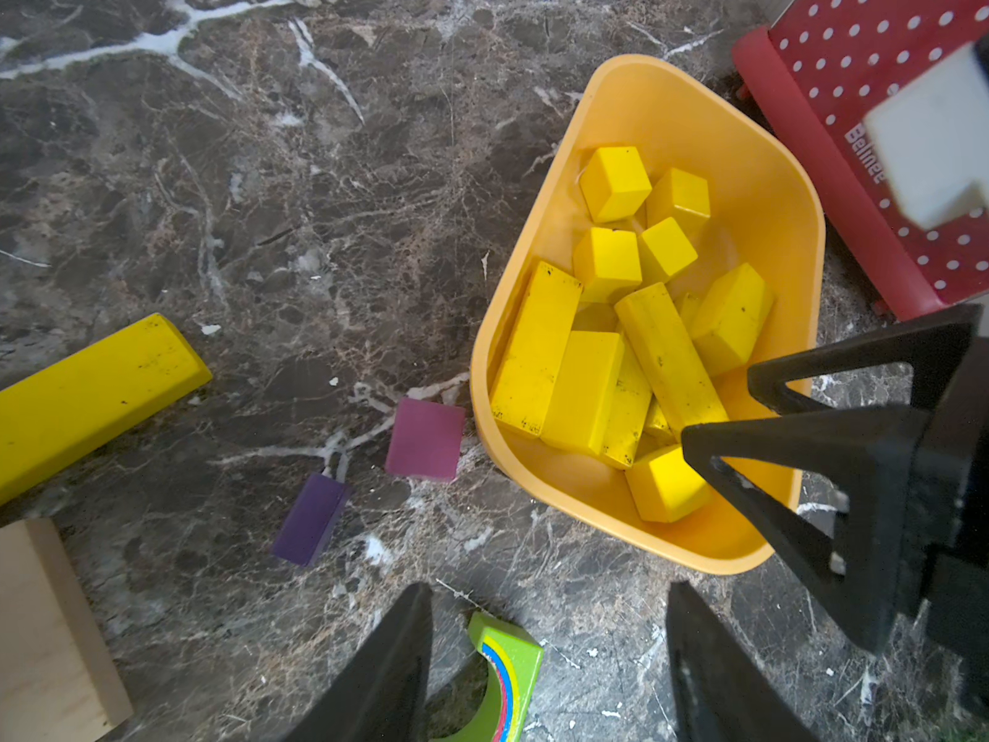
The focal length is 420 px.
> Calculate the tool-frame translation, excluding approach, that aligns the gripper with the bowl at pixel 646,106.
6.1 centimeters to the right, then 10.8 centimeters up
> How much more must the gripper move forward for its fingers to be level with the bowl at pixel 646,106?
roughly 23.6 centimeters
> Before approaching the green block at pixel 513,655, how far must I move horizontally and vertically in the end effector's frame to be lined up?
1.4 centimeters to the left, then 8.7 centimeters down
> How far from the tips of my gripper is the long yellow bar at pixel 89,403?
roughly 18.9 centimeters
